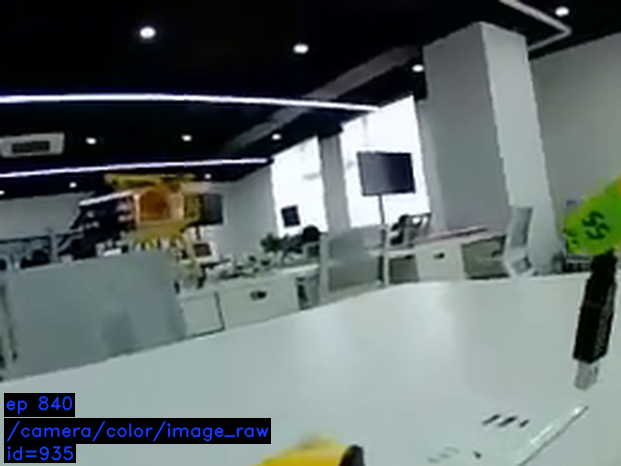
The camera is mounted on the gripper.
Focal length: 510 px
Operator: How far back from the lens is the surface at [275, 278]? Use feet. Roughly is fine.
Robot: approximately 8 feet
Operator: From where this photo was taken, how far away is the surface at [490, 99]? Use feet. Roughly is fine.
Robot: approximately 13 feet
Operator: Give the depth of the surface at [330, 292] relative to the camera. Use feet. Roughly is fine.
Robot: approximately 8 feet
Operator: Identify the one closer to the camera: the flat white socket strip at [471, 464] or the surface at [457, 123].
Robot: the flat white socket strip at [471, 464]
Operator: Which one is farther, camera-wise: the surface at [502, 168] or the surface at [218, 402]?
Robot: the surface at [502, 168]
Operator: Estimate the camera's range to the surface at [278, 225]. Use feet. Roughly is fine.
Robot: approximately 22 feet
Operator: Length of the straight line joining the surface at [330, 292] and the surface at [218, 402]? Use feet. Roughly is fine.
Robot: approximately 7 feet
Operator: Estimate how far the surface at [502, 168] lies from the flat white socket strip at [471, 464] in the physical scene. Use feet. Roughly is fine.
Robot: approximately 13 feet
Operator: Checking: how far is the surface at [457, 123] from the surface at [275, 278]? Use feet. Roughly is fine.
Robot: approximately 8 feet
